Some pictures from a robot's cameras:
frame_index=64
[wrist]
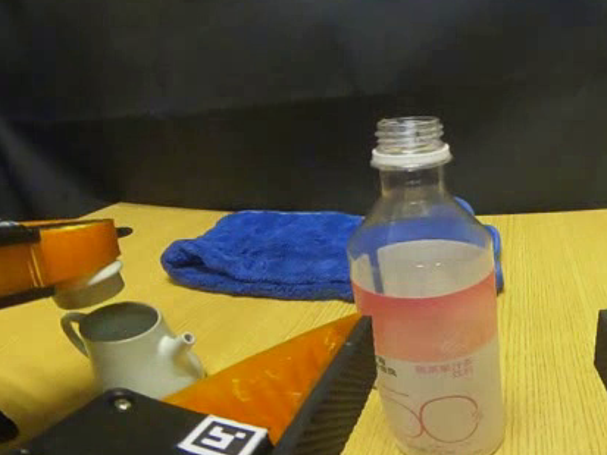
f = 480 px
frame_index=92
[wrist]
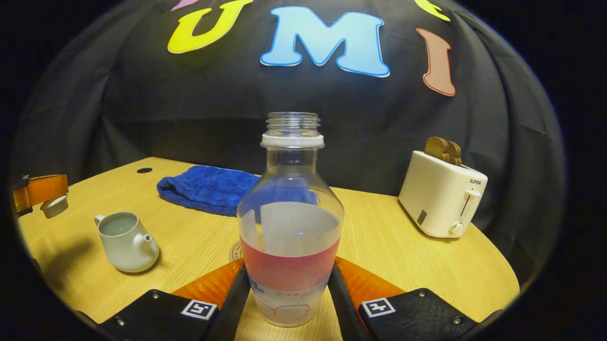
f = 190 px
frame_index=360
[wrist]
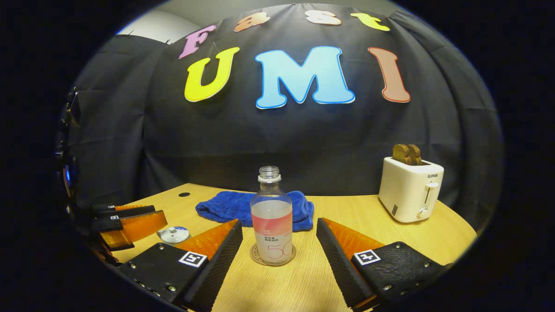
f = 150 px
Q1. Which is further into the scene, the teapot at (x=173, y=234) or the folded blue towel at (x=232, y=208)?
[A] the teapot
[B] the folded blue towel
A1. B

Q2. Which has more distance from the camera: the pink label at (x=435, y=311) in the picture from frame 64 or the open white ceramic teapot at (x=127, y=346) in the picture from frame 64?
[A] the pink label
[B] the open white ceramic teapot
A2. B

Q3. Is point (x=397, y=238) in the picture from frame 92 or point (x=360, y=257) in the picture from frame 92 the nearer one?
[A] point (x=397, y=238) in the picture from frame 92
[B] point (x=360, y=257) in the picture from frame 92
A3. B

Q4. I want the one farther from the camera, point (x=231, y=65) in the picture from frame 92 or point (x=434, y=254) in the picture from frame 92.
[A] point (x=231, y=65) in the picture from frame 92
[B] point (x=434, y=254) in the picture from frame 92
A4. A

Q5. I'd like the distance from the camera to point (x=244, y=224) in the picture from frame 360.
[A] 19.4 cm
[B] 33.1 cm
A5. B

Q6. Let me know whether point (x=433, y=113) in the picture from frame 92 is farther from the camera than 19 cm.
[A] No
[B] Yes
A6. B

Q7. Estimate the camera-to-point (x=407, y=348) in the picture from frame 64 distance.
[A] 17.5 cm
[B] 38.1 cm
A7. A

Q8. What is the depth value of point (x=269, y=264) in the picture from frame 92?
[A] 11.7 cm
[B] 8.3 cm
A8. B

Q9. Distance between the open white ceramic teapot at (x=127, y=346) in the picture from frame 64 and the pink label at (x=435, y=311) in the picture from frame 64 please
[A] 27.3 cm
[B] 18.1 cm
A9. B

